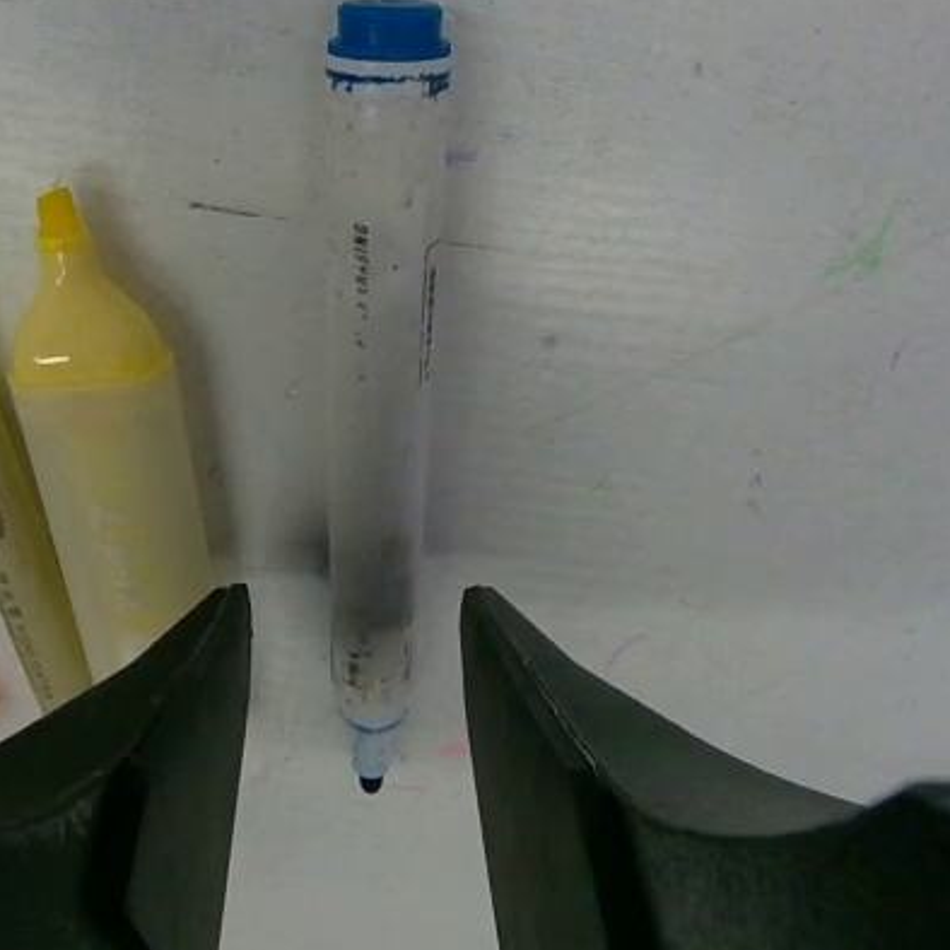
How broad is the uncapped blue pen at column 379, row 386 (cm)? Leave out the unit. 1.4
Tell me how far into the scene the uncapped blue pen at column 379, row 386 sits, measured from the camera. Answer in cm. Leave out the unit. 13.1
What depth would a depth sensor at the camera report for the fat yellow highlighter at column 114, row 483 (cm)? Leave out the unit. 13.8
